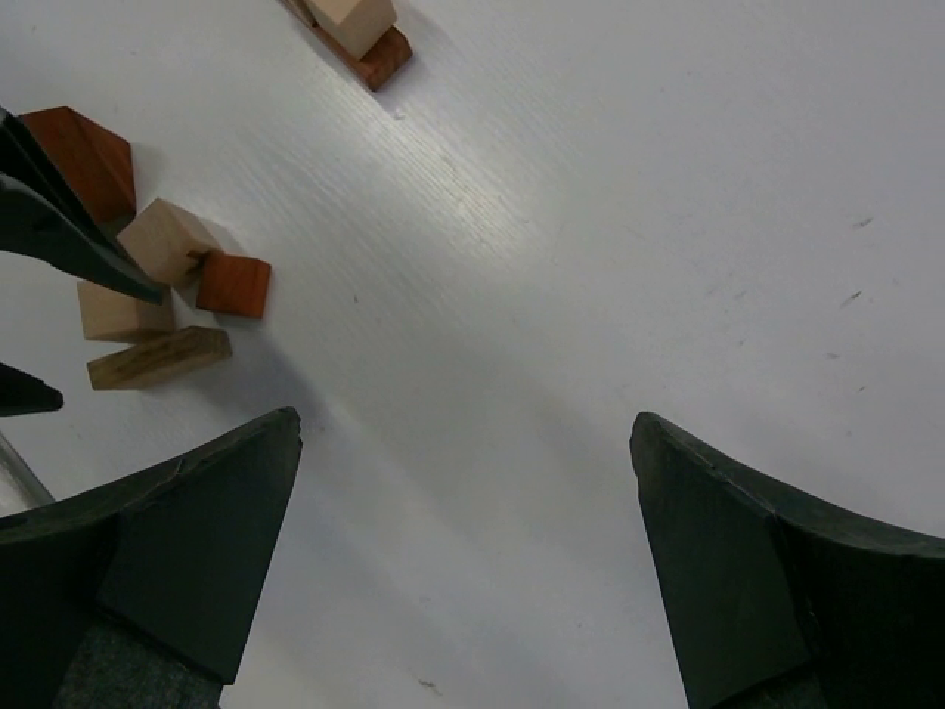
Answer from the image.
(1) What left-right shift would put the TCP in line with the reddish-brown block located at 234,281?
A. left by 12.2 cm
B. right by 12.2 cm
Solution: A
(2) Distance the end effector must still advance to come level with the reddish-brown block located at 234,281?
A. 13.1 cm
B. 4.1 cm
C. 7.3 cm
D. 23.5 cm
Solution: A
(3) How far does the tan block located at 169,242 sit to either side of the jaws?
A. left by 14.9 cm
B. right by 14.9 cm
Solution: A
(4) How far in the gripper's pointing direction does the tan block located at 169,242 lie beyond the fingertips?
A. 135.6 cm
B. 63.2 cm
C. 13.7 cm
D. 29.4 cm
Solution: C
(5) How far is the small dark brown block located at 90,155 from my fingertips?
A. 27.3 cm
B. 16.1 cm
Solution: A
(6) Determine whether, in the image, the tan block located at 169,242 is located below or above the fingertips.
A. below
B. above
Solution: B
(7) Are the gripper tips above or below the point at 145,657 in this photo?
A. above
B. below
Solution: A
